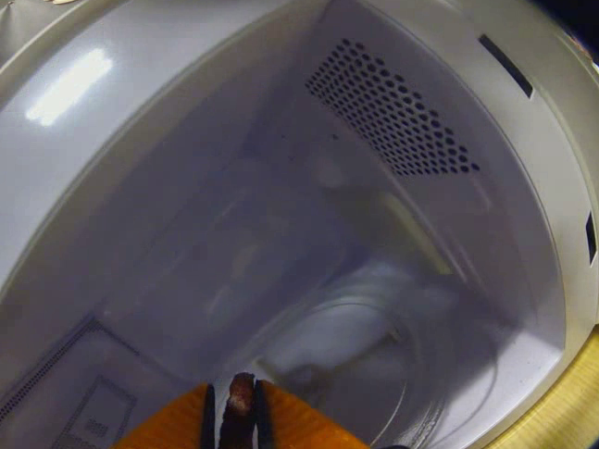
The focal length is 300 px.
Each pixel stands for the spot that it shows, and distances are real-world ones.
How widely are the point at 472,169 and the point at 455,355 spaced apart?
11.6 cm

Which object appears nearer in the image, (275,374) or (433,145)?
(433,145)

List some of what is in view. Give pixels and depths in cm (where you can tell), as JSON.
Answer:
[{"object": "small rectangular panel", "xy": [97, 415], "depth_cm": 14.7}, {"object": "round glass turntable", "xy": [417, 355]}]

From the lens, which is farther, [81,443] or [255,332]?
[255,332]

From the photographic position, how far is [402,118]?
12.2 centimetres

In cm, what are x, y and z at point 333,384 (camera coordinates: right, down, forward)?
(3.1, 12.8, 18.8)

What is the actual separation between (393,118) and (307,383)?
20.9 centimetres

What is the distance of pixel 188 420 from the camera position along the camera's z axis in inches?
3.33

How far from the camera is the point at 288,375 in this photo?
0.224m

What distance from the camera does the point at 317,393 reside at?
0.618 ft

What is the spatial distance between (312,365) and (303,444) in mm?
152

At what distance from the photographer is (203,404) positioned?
0.099m

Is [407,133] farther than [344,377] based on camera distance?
No

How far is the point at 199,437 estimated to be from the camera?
0.243 feet

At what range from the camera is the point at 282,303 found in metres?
0.290

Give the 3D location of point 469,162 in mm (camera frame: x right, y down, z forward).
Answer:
(73, -32, 111)

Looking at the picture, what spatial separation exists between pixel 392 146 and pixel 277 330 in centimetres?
23.2

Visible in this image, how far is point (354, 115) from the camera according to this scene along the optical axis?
0.145m
